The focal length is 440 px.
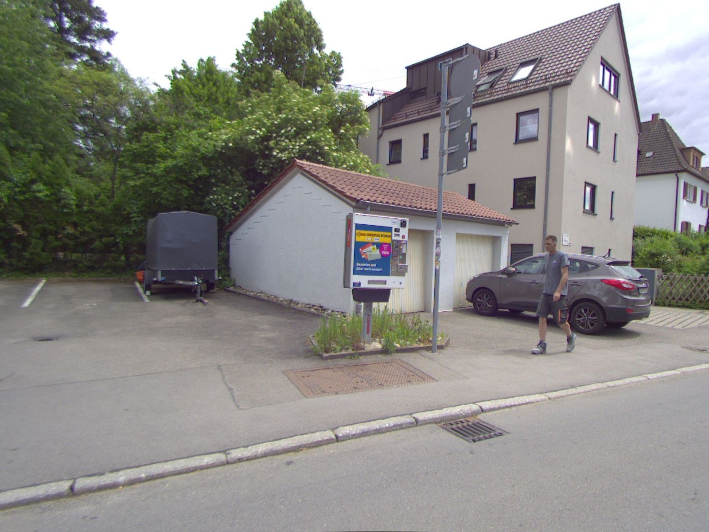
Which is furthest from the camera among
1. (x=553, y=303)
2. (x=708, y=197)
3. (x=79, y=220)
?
(x=708, y=197)

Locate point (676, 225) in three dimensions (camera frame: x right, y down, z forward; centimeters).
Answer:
(2463, -295, 3201)

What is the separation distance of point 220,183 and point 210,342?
29.0 ft

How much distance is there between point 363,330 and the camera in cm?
658

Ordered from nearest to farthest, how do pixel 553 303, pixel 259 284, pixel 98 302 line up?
pixel 553 303, pixel 98 302, pixel 259 284

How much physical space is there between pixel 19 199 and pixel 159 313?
7.07 meters

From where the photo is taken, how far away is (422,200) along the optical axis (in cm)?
1148

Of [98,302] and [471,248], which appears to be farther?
[471,248]

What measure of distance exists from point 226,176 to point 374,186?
5861 millimetres

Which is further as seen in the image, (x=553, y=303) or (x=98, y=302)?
(x=98, y=302)

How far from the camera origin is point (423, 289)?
448 inches

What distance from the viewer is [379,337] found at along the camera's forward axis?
6.65 meters

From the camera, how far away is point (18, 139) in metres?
16.1

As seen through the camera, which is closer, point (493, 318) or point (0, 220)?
point (493, 318)

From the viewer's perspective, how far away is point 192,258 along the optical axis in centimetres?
1105

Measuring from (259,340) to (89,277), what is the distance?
9.65 m

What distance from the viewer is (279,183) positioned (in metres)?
11.6

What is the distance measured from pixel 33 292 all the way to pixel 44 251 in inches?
108

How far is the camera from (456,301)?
491 inches

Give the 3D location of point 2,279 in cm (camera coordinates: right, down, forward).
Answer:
(-959, 35, 1252)

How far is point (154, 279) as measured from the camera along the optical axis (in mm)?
11786

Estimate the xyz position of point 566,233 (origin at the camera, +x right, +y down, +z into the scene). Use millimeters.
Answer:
(8961, -1321, 17931)

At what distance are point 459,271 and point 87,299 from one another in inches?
370
